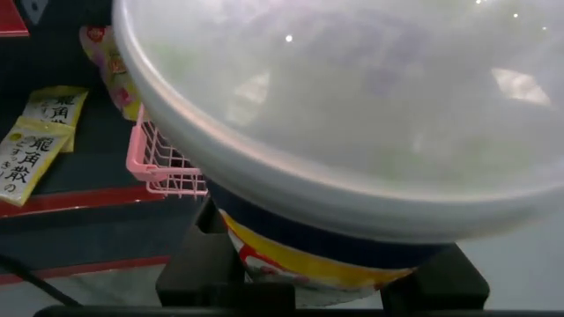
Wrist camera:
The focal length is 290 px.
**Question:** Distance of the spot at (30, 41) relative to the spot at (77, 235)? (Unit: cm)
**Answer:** about 60.6 cm

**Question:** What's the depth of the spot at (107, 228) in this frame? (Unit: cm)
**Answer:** about 95.1 cm

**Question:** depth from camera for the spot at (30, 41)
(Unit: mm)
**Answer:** about 612 mm

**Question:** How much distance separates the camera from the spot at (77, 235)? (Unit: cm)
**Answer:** about 93.7 cm

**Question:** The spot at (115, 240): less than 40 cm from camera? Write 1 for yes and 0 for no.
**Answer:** 0

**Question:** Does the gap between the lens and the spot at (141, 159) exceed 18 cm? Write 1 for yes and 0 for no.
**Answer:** 1

